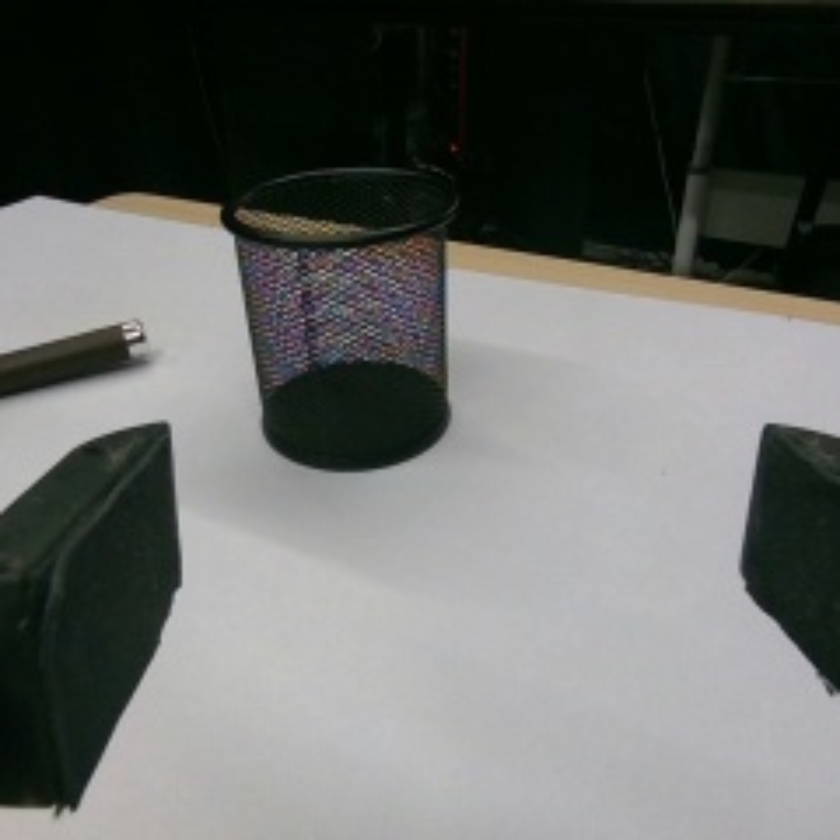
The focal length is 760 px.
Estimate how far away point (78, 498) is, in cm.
7.6
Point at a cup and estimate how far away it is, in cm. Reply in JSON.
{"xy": [355, 341], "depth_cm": 27.7}
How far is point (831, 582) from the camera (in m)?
0.080
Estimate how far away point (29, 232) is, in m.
0.576
